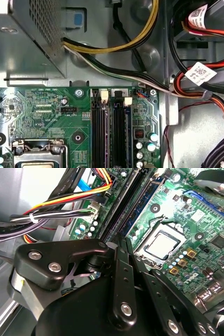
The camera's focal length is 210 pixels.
The surface at (x=163, y=89) sits 19.7 centimetres from the camera.
The surface at (x=4, y=133) appears at a camera distance of 18.4 centimetres.
Measured in 3D, the distance from the surface at (x=54, y=112) to the surface at (x=77, y=146) is 4.0 centimetres.
The direct distance between the surface at (x=134, y=135) and the surface at (x=81, y=152) works out to 5.4 centimetres.
From the lens, the surface at (x=77, y=146) is about 19.2 centimetres away.
